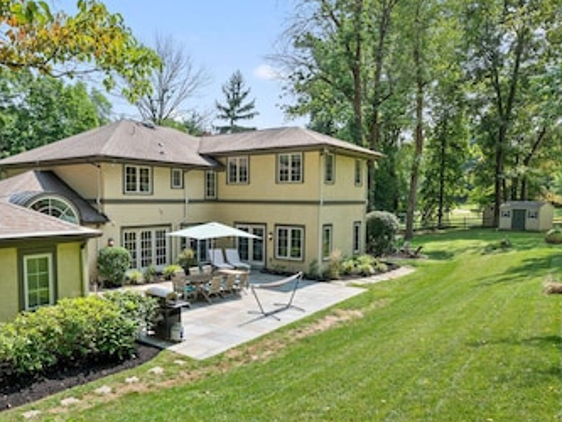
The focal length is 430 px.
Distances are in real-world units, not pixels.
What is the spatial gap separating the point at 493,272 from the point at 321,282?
5557 millimetres

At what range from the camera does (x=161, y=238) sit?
16252 millimetres

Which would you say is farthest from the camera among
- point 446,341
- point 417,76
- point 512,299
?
point 417,76

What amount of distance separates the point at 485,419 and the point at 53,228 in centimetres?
760

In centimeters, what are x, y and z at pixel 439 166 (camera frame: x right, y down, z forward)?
(1289, -389, 3992)

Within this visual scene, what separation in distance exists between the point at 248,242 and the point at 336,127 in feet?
48.5

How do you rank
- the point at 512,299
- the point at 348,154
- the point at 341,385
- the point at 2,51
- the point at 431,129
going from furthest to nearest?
the point at 431,129 > the point at 348,154 > the point at 512,299 > the point at 341,385 > the point at 2,51

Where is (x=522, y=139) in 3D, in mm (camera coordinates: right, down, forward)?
(18339, -5754, 38179)

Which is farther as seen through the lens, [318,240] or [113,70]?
[318,240]

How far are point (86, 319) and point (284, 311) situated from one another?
568 centimetres

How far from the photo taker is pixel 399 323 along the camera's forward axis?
1017cm

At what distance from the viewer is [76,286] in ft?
28.2

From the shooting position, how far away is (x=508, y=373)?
20.1 feet

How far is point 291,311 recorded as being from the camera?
11.8 metres

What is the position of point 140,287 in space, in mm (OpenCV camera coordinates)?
(-4684, 2530, 13653)

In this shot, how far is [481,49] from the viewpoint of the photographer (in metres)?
33.1

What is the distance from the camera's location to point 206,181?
61.4ft

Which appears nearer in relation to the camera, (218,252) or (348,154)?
(218,252)

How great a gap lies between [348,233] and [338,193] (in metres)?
2.05

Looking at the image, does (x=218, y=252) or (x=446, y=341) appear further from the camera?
(x=218, y=252)

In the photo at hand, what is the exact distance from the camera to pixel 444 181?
40.7 metres

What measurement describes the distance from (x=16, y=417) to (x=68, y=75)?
15.2ft

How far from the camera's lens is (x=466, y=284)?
1438 cm
